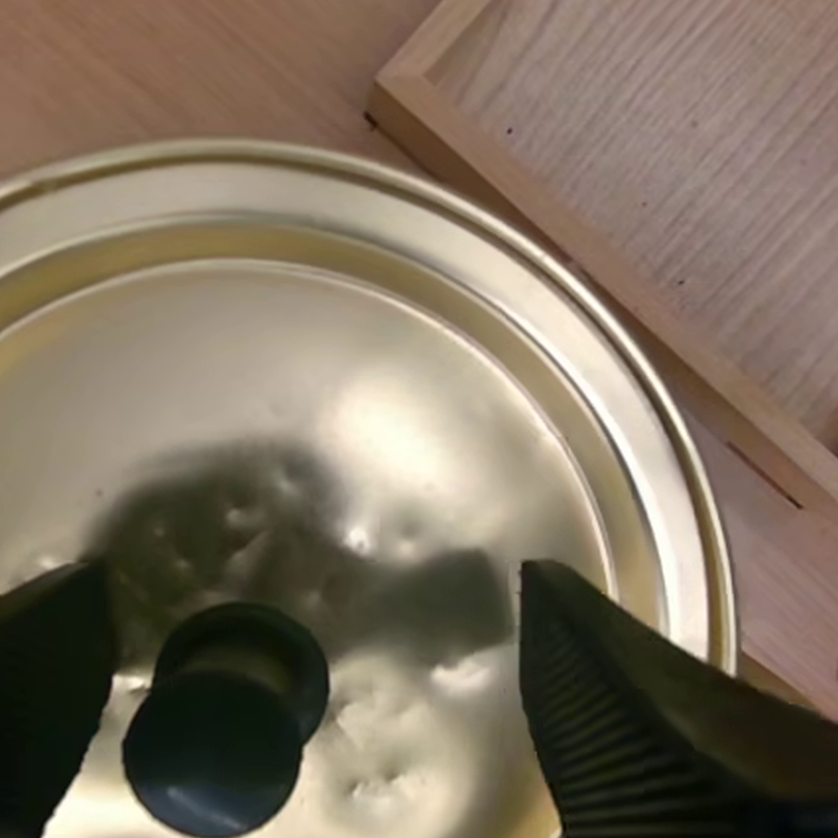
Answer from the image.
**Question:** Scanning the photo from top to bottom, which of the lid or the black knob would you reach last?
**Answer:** the black knob

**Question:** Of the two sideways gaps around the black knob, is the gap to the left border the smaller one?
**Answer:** yes

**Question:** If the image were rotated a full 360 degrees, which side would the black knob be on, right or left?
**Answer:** left

